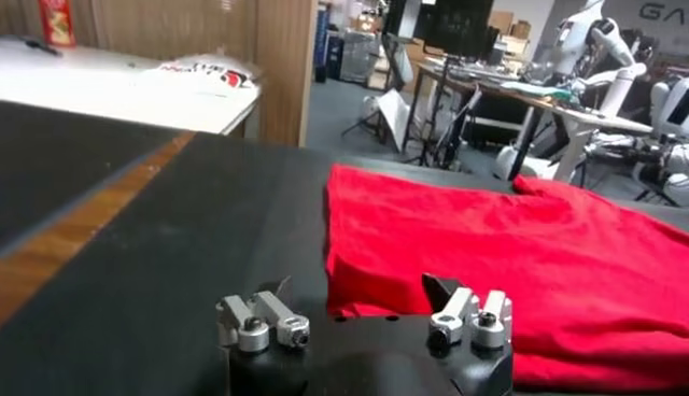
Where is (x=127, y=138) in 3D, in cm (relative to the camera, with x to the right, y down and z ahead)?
(-29.8, -8.3, 48.1)

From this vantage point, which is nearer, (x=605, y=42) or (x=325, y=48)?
(x=605, y=42)

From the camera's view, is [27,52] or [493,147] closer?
[27,52]

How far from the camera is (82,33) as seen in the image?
111.9 centimetres

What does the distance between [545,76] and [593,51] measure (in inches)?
14.94

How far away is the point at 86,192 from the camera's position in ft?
1.13

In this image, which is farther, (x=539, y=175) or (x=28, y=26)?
(x=539, y=175)

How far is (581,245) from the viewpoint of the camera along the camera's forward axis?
1.327 ft

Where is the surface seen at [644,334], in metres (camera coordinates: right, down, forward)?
(0.222, 0.100, 0.260)

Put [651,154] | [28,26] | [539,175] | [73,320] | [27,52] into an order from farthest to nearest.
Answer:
[539,175], [651,154], [28,26], [27,52], [73,320]

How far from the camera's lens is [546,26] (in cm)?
630.7

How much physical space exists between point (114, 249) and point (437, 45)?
2133mm

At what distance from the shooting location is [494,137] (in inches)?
150.78

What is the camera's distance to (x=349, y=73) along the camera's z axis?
20.169 ft

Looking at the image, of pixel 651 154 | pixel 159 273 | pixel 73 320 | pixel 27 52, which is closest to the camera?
pixel 73 320

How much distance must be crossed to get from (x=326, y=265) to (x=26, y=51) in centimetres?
100.9

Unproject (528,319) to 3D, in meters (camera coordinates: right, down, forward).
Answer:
(0.142, 0.093, 0.274)

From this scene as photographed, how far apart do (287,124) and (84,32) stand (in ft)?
2.44

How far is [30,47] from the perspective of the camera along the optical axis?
34.31 inches

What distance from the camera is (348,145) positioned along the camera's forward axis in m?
3.09

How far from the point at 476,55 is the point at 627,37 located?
1.39 metres

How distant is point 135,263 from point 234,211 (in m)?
0.11

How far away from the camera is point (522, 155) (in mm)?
2298
